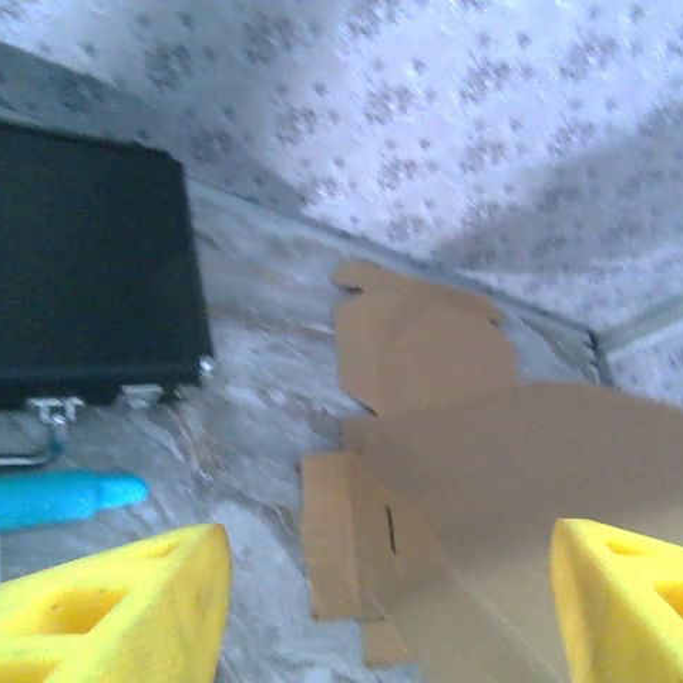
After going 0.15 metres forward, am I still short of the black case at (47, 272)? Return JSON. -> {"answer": true}
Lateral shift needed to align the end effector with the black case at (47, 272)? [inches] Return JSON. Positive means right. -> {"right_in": -8.8}
